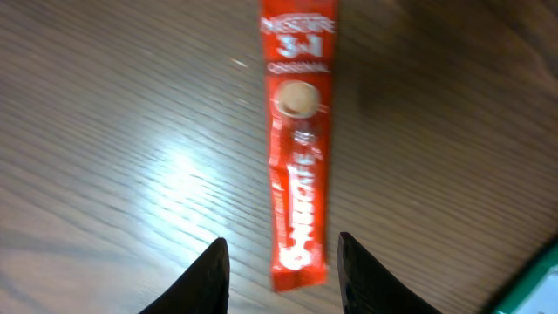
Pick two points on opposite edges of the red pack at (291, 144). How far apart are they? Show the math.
Real size ≈ 3.1 cm
Opposite edges: (267, 144), (328, 146)
Size in pixels = √((328 - 267)² + (146 - 144)²) = 61 px
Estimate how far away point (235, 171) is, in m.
0.15
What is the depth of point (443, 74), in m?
0.14
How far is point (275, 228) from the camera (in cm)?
15.8
